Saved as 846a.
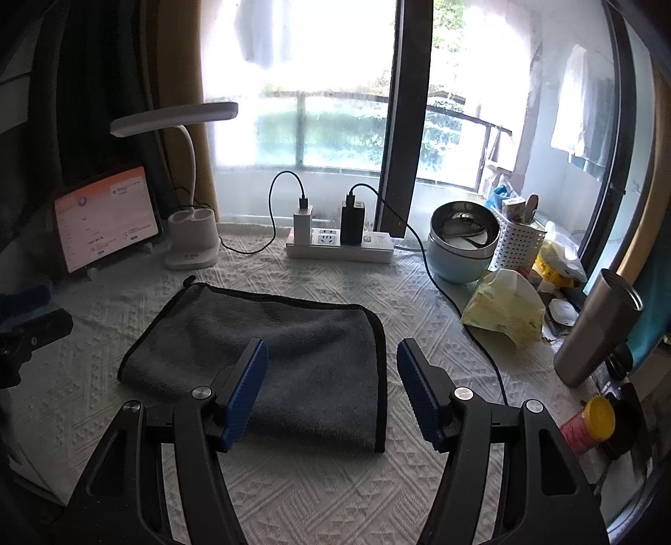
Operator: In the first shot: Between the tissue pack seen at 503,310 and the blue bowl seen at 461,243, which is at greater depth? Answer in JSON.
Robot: {"answer": "blue bowl"}
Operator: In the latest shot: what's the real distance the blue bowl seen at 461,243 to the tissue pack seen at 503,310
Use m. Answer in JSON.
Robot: {"answer_m": 0.133}
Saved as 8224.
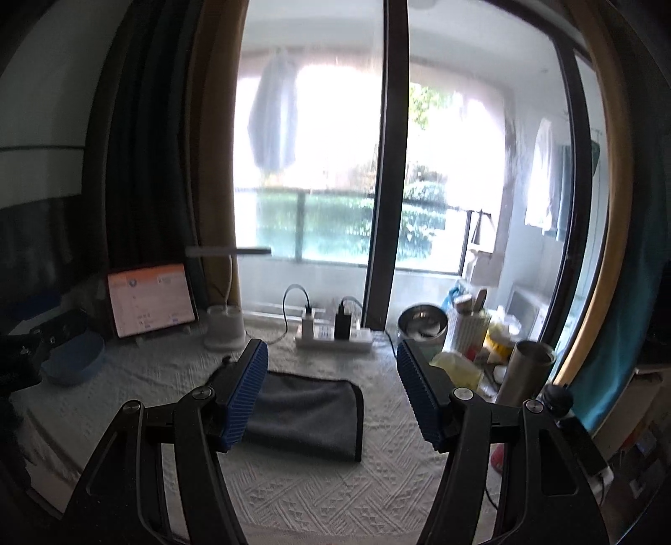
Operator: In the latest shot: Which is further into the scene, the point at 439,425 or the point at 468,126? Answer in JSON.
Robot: {"answer": "point at 468,126"}
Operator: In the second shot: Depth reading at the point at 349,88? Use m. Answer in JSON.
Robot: {"answer_m": 0.622}
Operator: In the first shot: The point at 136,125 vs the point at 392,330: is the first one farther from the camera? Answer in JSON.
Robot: {"answer": false}
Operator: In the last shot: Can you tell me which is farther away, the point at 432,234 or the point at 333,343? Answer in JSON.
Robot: {"answer": "point at 432,234"}
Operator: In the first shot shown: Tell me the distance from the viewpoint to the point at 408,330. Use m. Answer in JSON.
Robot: {"answer_m": 0.323}
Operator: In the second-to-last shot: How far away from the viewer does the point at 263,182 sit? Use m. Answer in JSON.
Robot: {"answer_m": 0.595}
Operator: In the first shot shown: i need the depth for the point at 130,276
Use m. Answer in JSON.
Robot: {"answer_m": 0.363}
